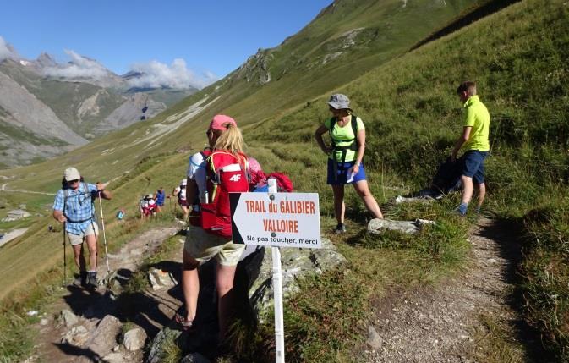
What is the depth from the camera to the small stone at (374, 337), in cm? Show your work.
Opposite edges: (372, 326), (372, 350)
True size parallel to the image plane ≈ 24.8 cm
Apparent size = 350 - 326 = 24 px
Focal length ≈ 380 px
Distance = focal length * true size / apparent size = 380 * 24.8 / 24 = 392.7 cm
